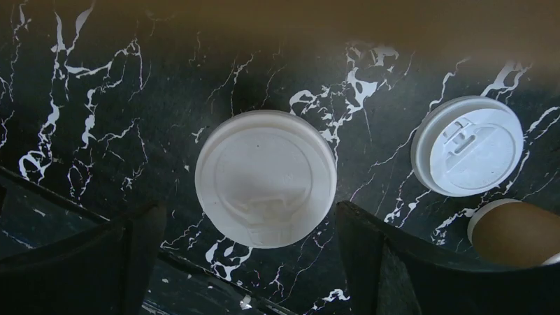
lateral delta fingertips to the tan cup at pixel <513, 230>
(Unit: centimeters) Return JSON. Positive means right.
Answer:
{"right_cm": 21.0}
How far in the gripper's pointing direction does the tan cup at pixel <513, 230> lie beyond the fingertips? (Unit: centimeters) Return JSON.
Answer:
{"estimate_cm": 3.4}
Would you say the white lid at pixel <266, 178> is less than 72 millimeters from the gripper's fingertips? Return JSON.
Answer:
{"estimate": true}
